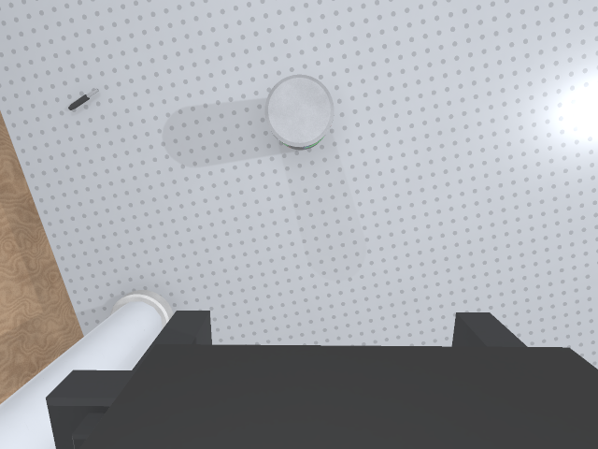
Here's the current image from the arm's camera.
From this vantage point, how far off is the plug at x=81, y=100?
~45.8 cm

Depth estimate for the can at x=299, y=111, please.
~35.7 cm

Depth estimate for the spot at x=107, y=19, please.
~44.5 cm

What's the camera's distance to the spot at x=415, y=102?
~45.7 cm

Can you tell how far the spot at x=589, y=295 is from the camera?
~50.2 cm

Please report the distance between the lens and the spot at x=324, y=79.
~45.4 cm

